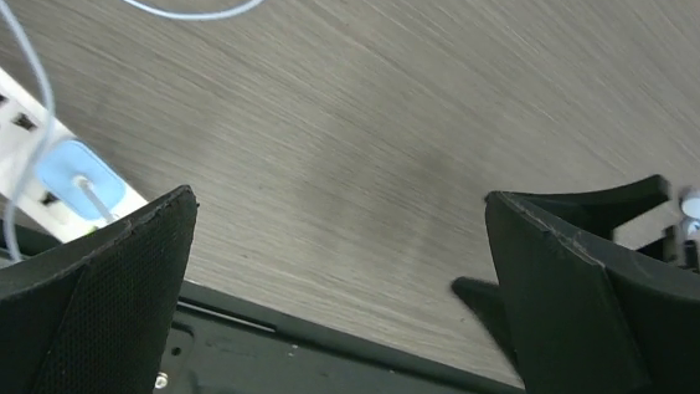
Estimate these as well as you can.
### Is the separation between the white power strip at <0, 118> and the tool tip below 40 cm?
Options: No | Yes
Yes

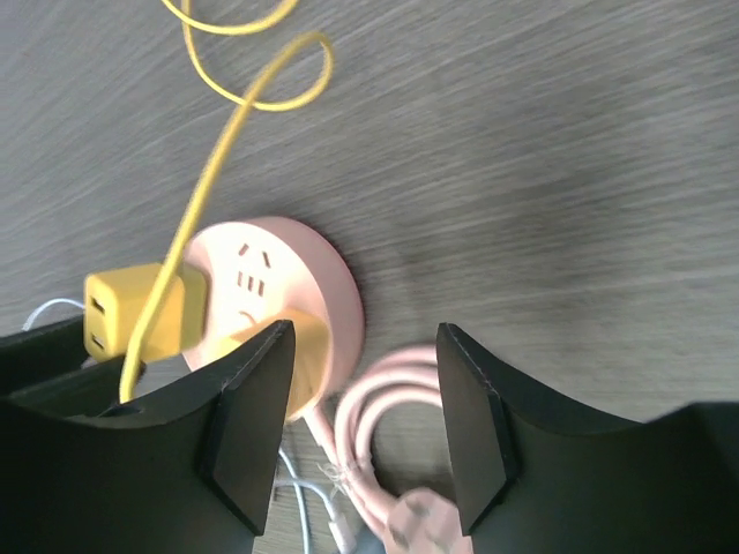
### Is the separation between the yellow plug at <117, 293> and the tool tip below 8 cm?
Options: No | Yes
No

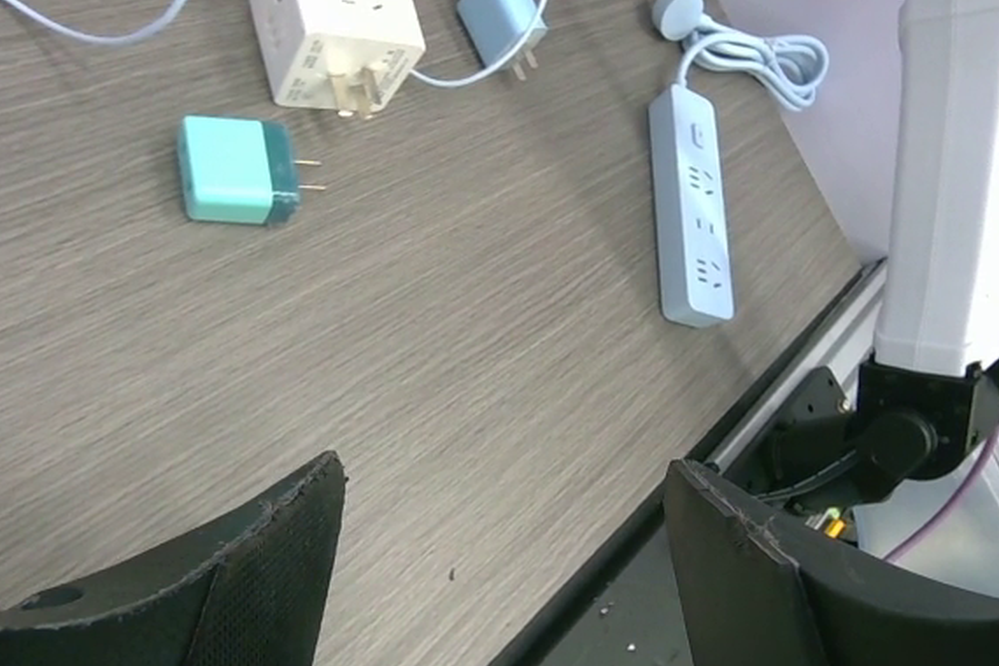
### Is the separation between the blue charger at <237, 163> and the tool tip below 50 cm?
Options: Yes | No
Yes

